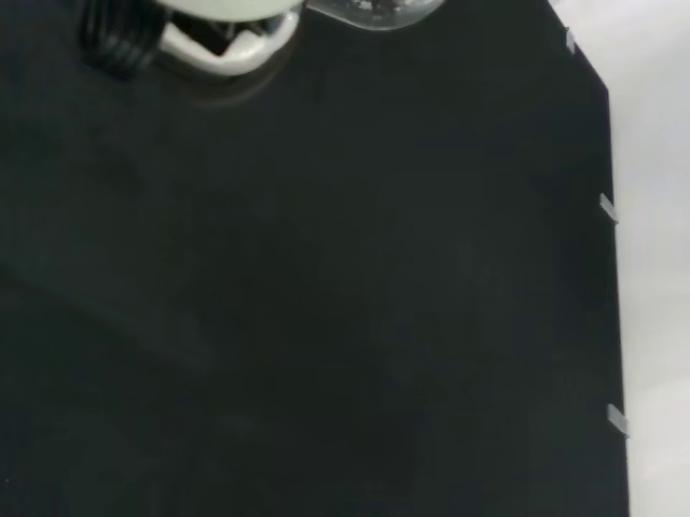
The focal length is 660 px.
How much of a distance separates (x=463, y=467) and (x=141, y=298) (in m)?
0.280

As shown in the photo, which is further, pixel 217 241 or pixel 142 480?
pixel 217 241

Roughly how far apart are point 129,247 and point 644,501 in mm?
575

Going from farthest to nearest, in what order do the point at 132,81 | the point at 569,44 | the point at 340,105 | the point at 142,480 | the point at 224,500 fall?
the point at 569,44, the point at 340,105, the point at 132,81, the point at 224,500, the point at 142,480

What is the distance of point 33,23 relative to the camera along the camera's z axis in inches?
13.26

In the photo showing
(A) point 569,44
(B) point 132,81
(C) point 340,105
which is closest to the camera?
(B) point 132,81

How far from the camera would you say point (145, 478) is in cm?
31.3

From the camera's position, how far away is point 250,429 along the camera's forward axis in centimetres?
36.4

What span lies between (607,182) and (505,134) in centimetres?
26.8

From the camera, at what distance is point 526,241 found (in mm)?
680

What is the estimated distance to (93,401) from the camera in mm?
306

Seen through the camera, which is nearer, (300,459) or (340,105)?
(300,459)

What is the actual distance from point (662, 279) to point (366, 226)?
463 millimetres

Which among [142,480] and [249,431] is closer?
[142,480]

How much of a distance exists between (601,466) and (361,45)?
1.513ft

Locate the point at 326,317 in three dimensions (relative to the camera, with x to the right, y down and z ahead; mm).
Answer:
(-15, 38, 433)

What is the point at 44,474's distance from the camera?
28.2cm

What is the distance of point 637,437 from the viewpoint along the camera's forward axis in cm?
70.2

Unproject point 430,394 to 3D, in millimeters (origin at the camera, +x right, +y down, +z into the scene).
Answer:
(61, 101, 491)

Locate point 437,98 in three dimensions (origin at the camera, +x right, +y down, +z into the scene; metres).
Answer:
(0.085, -0.154, 0.628)

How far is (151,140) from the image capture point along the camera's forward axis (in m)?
0.370

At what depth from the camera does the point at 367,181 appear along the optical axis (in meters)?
0.509

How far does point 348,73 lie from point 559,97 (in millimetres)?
440
